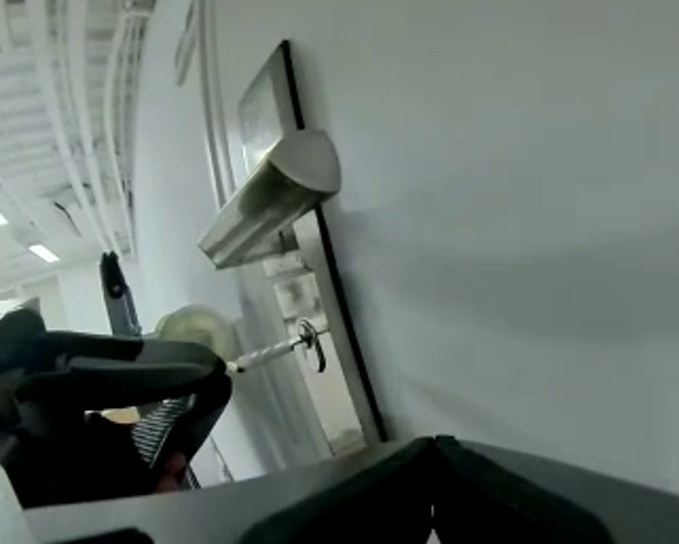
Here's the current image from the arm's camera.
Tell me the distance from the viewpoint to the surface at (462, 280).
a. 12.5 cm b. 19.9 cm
a
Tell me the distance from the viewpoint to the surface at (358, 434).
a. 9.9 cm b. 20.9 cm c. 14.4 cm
b
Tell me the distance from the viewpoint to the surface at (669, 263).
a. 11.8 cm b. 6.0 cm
b
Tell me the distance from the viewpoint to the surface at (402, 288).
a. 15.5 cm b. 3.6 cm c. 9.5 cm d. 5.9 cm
a
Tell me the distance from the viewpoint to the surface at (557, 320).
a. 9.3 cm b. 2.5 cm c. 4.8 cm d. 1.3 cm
a
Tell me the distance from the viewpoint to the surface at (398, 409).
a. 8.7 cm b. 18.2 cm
b
